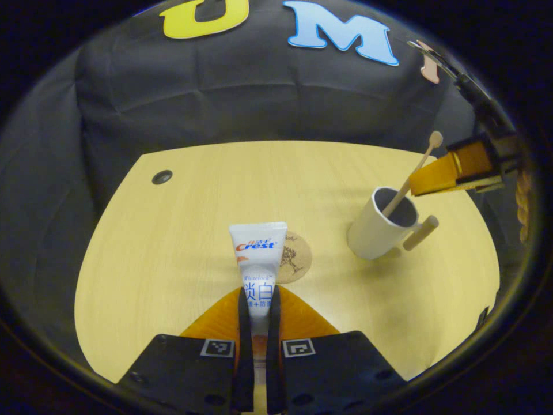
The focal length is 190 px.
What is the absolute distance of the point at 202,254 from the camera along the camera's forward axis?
0.36 metres

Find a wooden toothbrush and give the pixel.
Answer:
[412, 172]

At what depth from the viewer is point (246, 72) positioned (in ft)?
1.54

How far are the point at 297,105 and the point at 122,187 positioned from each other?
757 millimetres

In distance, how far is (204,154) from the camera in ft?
2.05

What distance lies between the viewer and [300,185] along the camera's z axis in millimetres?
519

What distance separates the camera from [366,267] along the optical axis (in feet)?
1.17

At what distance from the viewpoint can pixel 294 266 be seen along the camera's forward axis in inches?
13.97

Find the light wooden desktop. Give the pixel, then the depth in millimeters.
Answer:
[236, 191], 495 millimeters

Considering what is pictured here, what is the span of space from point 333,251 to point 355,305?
0.15m

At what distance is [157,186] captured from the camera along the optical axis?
0.51 metres

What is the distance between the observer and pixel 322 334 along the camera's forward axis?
7.1 centimetres

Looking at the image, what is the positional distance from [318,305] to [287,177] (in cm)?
39.8

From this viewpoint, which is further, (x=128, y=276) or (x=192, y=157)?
(x=192, y=157)

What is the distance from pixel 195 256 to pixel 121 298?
23.9 centimetres

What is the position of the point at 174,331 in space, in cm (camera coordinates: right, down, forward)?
(-19.2, 27.8, 23.8)

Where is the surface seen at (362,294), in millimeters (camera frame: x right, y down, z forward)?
(184, 204, 313)

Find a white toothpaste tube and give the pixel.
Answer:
(257,253)

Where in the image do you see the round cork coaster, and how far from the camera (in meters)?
[298,260], 0.363 meters

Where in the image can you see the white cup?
(377, 227)

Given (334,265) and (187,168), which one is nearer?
(334,265)

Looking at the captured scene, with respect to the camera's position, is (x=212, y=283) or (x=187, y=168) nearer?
(x=212, y=283)
